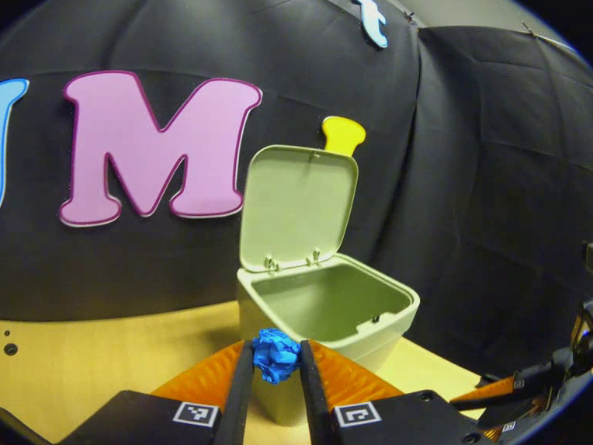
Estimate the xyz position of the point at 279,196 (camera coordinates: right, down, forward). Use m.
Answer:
(-0.022, -0.039, 0.329)

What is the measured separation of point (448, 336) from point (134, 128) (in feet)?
3.505

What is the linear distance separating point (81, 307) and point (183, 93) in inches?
21.49

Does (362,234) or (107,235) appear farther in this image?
(362,234)

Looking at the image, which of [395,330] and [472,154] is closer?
[395,330]

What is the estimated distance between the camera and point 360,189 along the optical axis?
671 mm

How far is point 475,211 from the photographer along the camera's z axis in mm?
614

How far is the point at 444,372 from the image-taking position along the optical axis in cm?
39.9

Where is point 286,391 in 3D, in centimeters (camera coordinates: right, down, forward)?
(-0.6, 24.0, 24.4)

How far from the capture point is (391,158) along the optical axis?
2.301 ft

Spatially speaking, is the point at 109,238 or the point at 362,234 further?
the point at 362,234

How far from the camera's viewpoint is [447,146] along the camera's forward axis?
0.650 meters

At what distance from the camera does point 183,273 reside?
489 millimetres

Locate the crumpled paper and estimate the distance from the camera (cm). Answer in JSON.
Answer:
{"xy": [275, 354], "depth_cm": 12.5}

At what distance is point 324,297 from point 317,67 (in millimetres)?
529

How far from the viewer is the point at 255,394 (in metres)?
0.347

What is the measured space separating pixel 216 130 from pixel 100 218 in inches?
10.53

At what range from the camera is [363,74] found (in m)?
0.518
